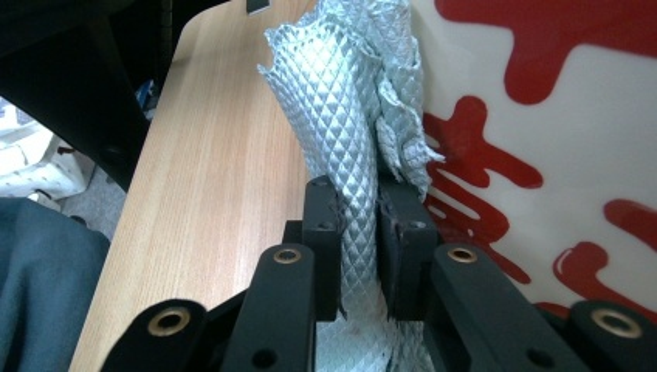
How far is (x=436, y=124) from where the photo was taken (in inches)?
3.30

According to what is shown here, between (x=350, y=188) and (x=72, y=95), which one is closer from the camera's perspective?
(x=350, y=188)

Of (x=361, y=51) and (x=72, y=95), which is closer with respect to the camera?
(x=361, y=51)

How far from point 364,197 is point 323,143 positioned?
0.02m

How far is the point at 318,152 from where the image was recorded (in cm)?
9.1

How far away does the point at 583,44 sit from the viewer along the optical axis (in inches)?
2.09

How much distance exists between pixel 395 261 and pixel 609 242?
0.04 metres

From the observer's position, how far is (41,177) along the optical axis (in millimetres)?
1176

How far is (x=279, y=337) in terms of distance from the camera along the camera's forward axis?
49 millimetres

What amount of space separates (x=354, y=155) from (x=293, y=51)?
0.102 feet

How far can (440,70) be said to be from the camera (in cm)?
7.5

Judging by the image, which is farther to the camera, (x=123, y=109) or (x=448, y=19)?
(x=123, y=109)

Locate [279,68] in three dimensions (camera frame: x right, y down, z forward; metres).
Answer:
(-0.013, -0.031, 0.089)

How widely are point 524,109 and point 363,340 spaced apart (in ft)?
0.23

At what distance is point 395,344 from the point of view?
0.09m

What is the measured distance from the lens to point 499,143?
0.07m

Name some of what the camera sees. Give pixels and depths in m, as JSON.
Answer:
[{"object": "cloth", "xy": [341, 117], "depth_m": 0.085}]

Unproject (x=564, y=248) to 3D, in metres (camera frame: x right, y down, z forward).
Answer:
(0.054, 0.014, 0.075)
